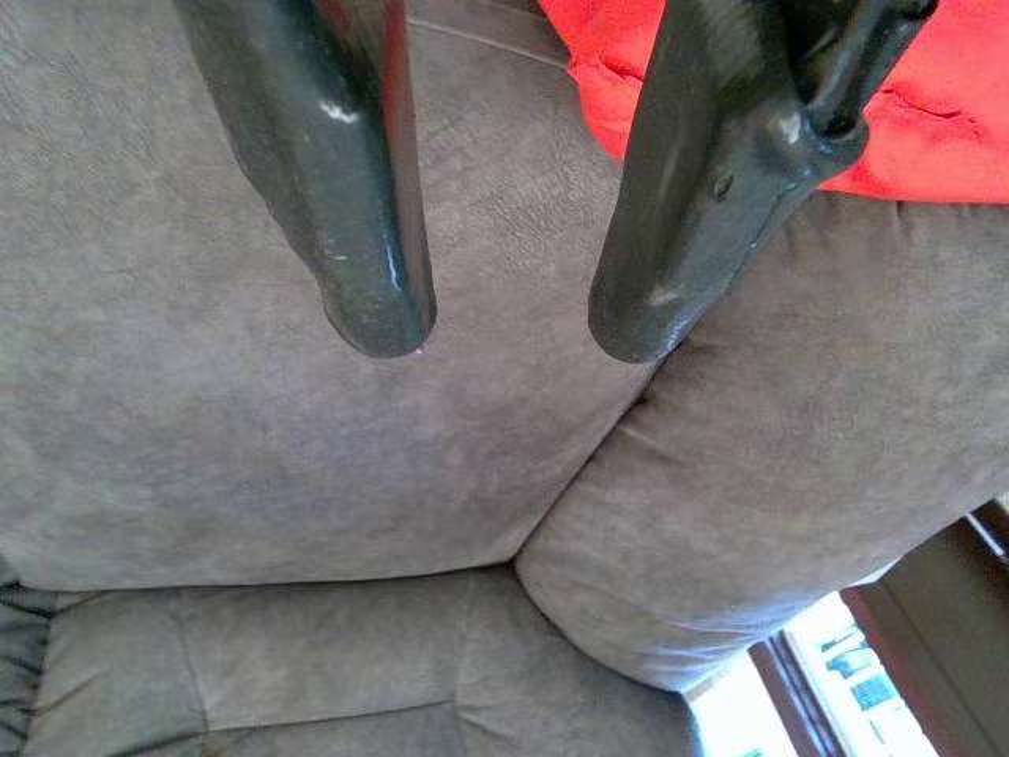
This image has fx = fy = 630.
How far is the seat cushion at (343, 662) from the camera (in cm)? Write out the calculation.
Actual size ≈ 52.3 cm
Endpoints: (46, 662), (595, 662)
Apparent size = 595 − 46 = 549 px
Distance from the camera = focal length × actual size / apparent size = 630 × 52.3 / 549 = 60.0 cm
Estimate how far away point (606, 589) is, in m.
0.606
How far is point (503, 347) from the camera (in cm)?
41.2
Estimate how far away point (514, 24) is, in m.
0.351
